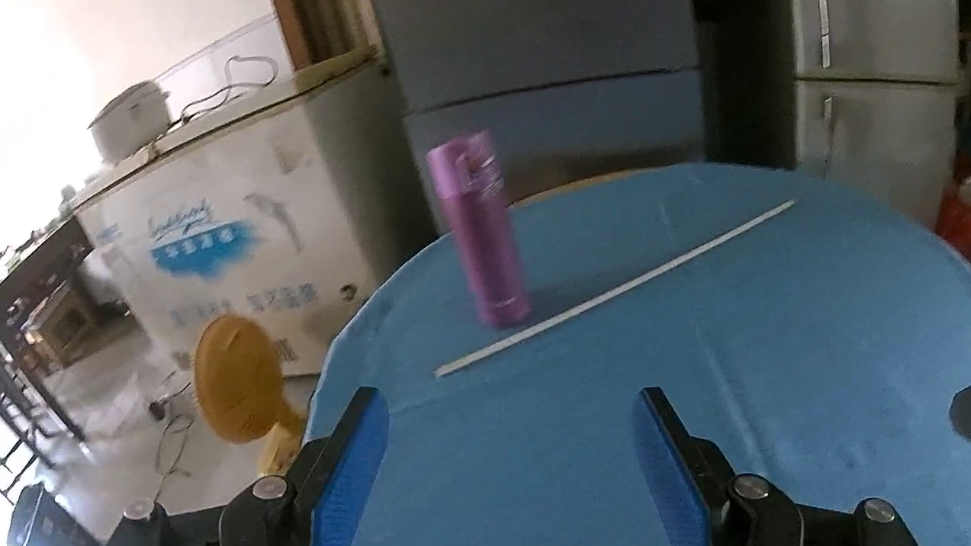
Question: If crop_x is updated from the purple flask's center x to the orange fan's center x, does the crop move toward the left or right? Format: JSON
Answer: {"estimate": "left"}

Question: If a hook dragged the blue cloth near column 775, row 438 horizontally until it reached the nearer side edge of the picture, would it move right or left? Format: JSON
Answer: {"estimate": "right"}

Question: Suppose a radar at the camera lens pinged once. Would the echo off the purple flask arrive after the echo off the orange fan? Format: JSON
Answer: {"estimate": "no"}

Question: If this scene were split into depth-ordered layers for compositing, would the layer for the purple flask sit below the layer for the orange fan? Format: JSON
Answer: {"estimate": "no"}

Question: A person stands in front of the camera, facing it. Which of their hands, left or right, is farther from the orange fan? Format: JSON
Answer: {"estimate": "left"}

